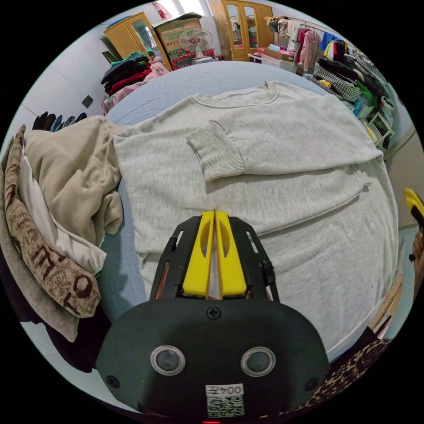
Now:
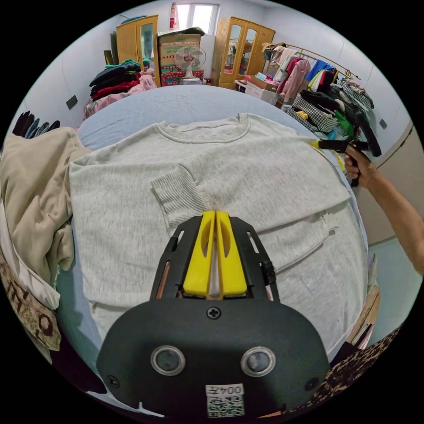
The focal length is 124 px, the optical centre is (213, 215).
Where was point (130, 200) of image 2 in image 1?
[182, 156]
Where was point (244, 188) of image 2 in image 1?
[284, 140]
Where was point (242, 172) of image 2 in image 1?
[281, 128]
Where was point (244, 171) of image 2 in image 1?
[282, 127]
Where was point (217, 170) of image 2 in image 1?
[258, 126]
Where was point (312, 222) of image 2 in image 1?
[348, 174]
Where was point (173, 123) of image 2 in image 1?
[207, 94]
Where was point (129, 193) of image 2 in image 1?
[180, 151]
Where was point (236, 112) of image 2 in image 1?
[262, 80]
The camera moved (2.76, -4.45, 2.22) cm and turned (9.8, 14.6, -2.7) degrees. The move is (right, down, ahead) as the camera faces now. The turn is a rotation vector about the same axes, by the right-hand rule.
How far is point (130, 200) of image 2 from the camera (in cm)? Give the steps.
Same point in image 1: (182, 156)
Lens distortion: too large to triangulate
Depth by eye ≈ 15.4 cm
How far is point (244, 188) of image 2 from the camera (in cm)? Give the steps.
Same point in image 1: (284, 140)
Lens distortion: too large to triangulate
Depth by eye ≈ 17.4 cm
